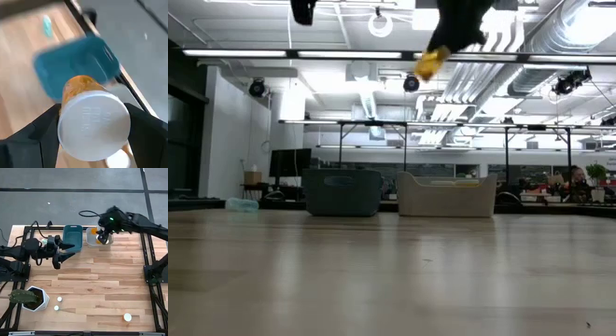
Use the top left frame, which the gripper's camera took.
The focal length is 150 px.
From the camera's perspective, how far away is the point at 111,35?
65.82 inches

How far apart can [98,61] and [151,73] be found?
1.21 metres

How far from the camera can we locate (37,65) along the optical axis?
1.268ft

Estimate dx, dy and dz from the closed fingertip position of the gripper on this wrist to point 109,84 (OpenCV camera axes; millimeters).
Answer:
(68, -18, 343)

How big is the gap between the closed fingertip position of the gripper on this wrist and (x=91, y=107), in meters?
0.03

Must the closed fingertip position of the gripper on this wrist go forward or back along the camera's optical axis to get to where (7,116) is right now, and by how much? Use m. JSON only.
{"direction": "forward", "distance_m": 0.280}

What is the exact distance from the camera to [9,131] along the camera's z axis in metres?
0.37

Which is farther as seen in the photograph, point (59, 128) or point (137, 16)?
point (137, 16)

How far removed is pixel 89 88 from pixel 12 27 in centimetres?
53.1

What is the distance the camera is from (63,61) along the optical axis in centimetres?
45.5

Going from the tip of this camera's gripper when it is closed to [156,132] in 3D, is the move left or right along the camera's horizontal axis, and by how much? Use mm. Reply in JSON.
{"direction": "right", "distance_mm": 23}

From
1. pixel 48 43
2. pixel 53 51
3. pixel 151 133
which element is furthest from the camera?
pixel 48 43

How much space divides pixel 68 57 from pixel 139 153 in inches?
15.79

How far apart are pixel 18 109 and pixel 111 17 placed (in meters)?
1.71

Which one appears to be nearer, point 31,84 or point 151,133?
point 151,133

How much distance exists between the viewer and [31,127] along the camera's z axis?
0.07 metres

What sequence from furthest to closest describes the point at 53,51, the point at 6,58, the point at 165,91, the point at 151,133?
the point at 165,91 → the point at 6,58 → the point at 53,51 → the point at 151,133

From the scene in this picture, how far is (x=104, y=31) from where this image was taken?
1.69m

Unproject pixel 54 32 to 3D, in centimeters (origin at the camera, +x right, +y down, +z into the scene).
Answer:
(-10.1, -17.7, 51.9)

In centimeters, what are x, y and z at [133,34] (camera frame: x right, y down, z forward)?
(55.1, -55.2, 170.6)

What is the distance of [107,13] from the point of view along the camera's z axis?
5.951 feet

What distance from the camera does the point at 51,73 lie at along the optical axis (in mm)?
448

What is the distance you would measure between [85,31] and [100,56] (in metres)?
0.14

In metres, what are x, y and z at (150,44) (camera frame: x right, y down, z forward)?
(0.725, -0.426, 1.665)

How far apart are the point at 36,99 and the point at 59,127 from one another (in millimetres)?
352

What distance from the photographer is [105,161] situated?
36.8 centimetres

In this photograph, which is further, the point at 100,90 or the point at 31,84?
the point at 31,84
